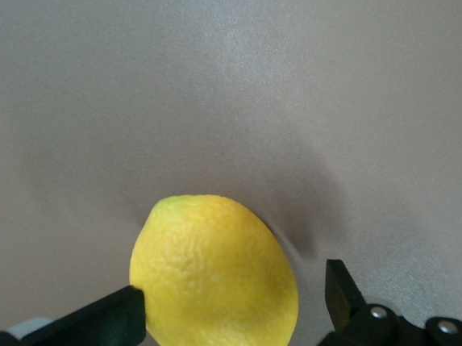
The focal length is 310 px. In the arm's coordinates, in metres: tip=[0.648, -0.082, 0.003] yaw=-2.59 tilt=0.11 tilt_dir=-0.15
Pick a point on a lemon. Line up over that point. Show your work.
Lemon: pixel (215, 269)
Where the gripper would land: (234, 274)
Gap right in the picture ≈ -0.001 m
Gap up in the picture ≈ 0.017 m
Picture right, in the arm's axes = (cos(yaw), sin(yaw)) = (cos(-2.59), sin(-2.59)) = (-0.852, -0.524)
Picture up, in the arm's axes = (-sin(yaw), cos(yaw)) = (0.524, -0.852)
Move = gap right × picture right + gap up × picture up = -0.001 × (-0.852, -0.524) + 0.017 × (0.524, -0.852) = (0.010, -0.014) m
New position = tip + move = (0.648, -0.082) + (0.010, -0.014) = (0.658, -0.096) m
Length of the move = √(0.010² + (-0.014)²) = 0.017 m
Lined up before the move (within 0.02 m)? 0.017 < 0.02, so yes
